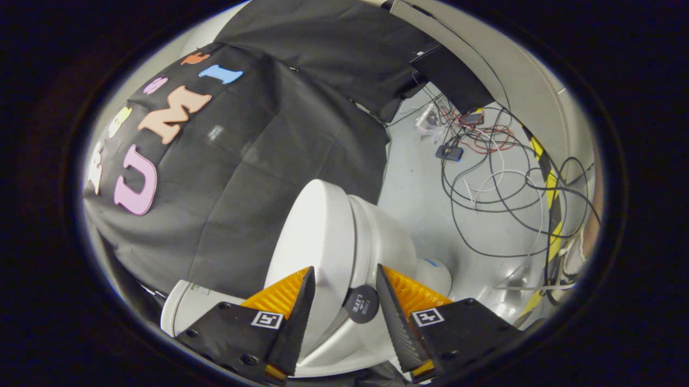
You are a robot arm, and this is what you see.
<question>what is distance of the black cloth wall at x=240, y=161 to the camera</question>
<answer>Estimated at 25 inches.</answer>
<question>Length of the straight line joining the black cloth wall at x=240, y=161 and the spot at pixel x=336, y=242?</question>
<answer>Just about 27 inches.</answer>
<question>Farther one, the spot at pixel x=433, y=196 or the spot at pixel x=265, y=236?</question>
<answer>The spot at pixel x=265, y=236, by depth.</answer>
<question>From this vantage point, how far off is the spot at pixel x=265, y=253?</question>
<answer>It's about 24 inches away.</answer>
